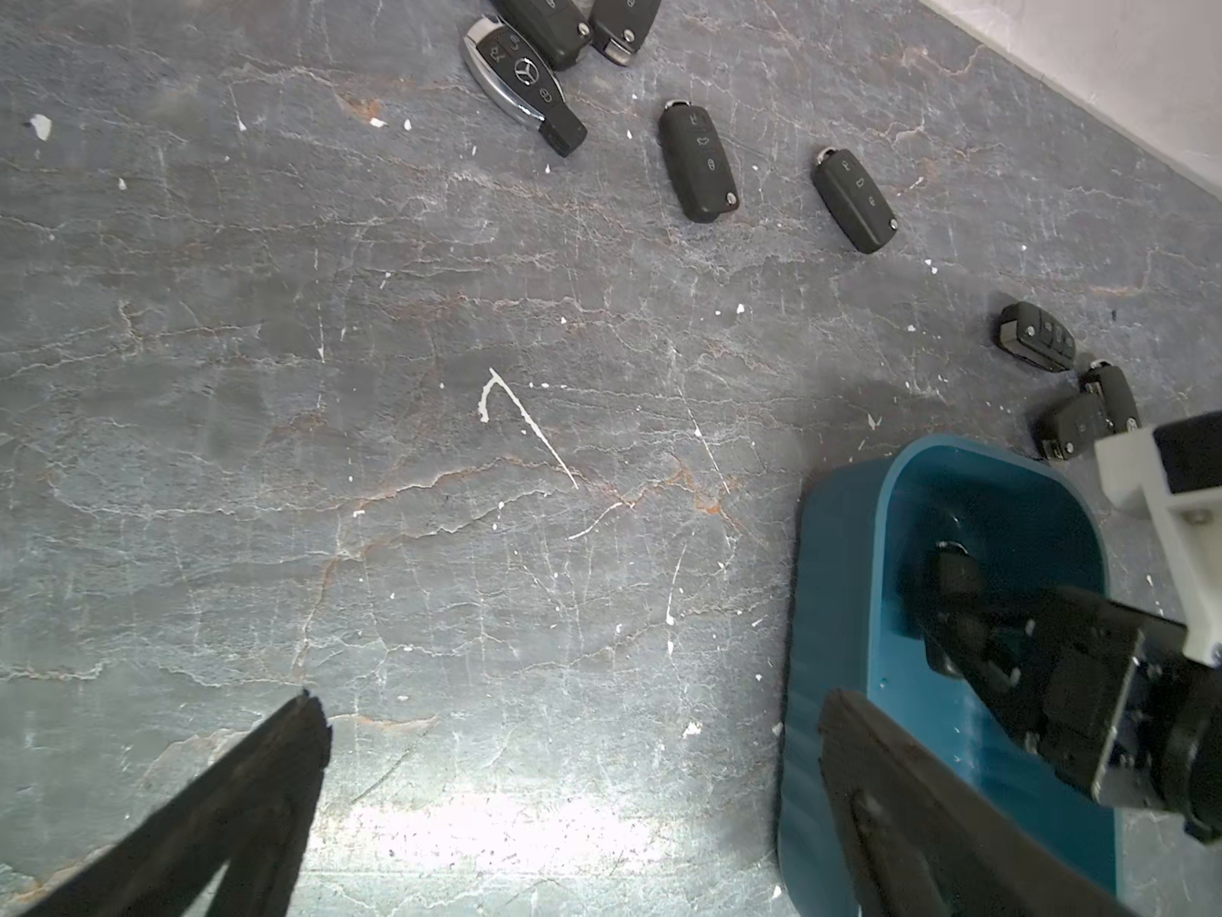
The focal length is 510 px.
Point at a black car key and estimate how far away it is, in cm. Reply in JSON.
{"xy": [699, 170], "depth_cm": 28.9}
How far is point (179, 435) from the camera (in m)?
0.209
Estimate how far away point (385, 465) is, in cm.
23.2
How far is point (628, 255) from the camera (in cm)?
28.7
